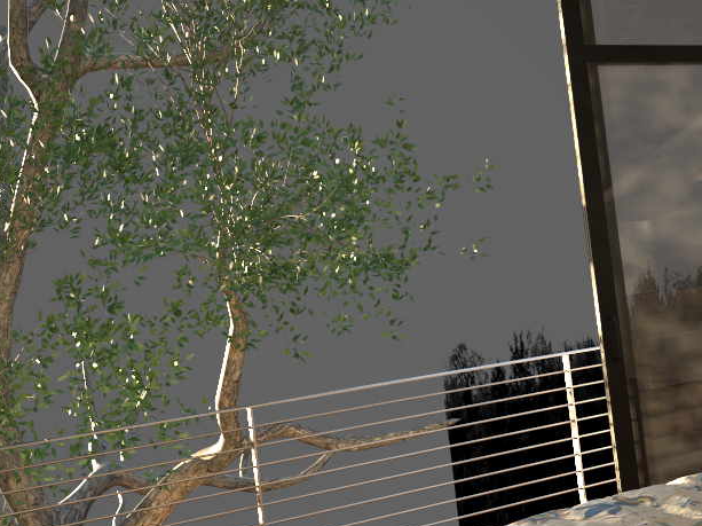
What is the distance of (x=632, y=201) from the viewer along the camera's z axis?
391 centimetres

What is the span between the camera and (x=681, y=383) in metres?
3.95

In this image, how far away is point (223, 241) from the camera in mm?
6341

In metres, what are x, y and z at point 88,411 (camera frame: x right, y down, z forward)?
(-1.93, 1.10, 7.60)

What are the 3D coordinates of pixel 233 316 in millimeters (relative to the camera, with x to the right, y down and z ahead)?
(-1066, 486, 9254)

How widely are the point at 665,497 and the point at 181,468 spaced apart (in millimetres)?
8587

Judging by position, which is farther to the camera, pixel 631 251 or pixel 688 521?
pixel 631 251

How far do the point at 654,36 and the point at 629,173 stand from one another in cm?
59

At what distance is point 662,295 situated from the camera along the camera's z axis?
3.94 metres

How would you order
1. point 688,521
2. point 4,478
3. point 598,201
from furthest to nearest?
point 4,478 > point 598,201 > point 688,521

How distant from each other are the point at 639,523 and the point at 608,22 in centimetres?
224

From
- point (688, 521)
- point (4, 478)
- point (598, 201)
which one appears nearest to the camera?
point (688, 521)

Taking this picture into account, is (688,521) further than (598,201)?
No

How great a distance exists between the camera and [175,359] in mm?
7262

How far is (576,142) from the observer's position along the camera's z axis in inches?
151

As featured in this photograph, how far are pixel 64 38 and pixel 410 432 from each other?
19.2 feet

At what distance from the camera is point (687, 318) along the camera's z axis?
3985 mm

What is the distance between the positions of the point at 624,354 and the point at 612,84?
1.05 metres

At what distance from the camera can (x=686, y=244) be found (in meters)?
4.01

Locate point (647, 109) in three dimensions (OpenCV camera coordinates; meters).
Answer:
(1.18, -0.61, 3.97)

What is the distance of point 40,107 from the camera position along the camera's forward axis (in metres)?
7.09

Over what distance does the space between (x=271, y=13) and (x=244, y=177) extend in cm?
128

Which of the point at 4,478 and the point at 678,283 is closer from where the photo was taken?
the point at 678,283
